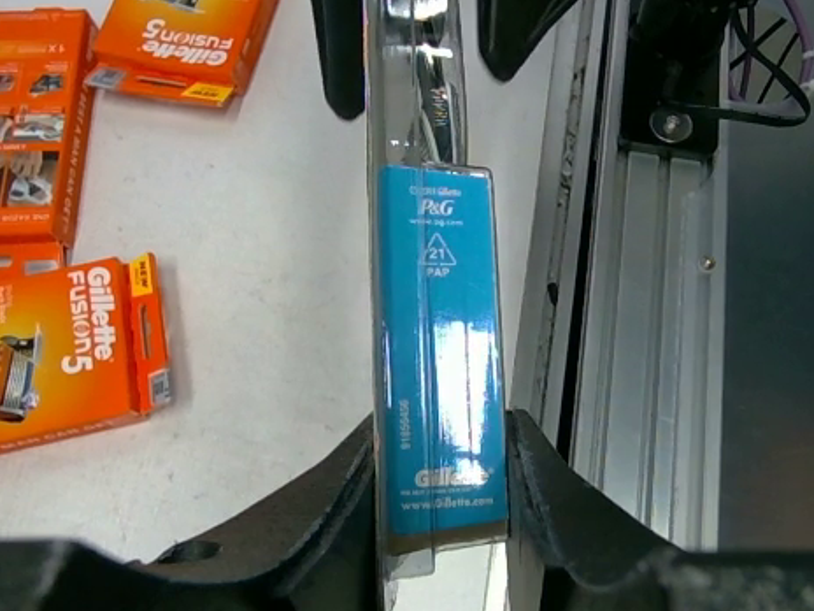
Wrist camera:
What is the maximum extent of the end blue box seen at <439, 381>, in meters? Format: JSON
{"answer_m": 0.066}
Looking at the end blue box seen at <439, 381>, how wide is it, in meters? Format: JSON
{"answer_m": 0.022}
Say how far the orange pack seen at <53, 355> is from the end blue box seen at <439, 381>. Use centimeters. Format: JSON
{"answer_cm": 36.4}
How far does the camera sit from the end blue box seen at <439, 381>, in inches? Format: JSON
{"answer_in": 4.7}
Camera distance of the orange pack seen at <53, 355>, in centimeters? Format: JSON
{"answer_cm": 39.4}
